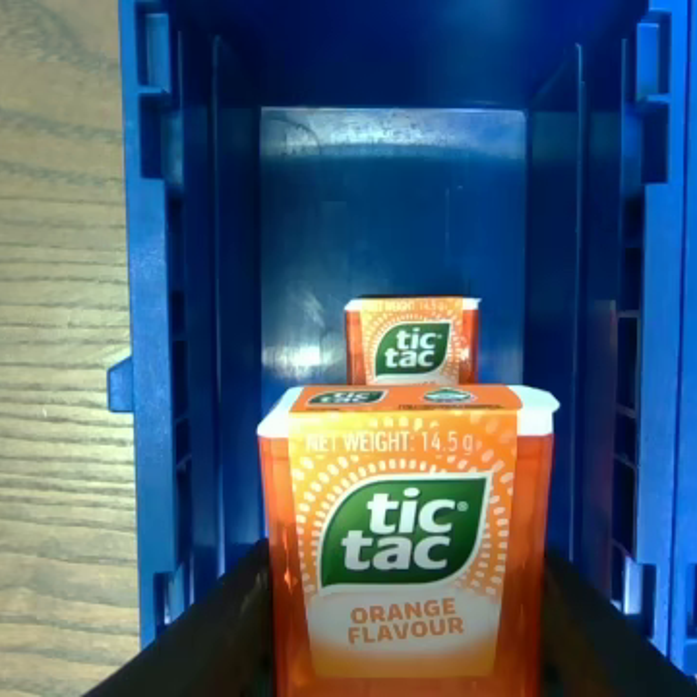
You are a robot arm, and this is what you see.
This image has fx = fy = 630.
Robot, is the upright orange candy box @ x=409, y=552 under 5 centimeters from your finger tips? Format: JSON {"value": true}
